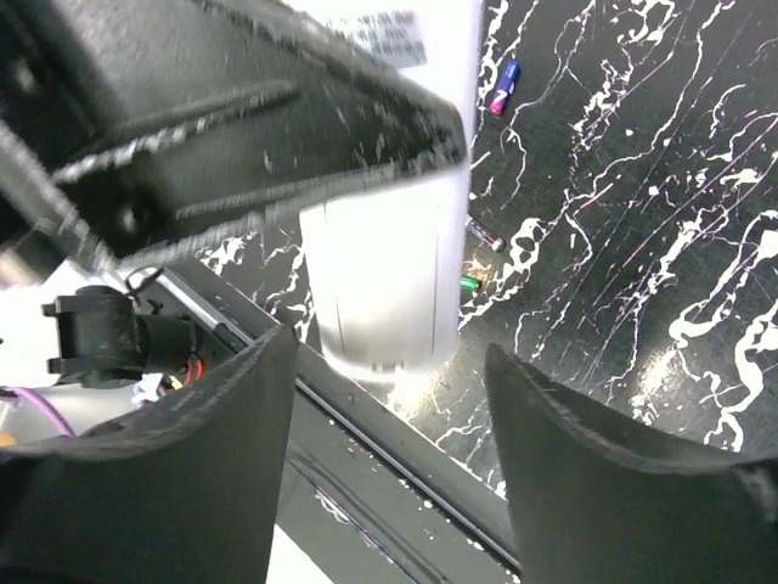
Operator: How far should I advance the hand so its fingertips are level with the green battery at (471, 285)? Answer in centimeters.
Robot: 17.7cm
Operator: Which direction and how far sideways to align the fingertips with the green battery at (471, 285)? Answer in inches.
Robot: Right: 2.6in
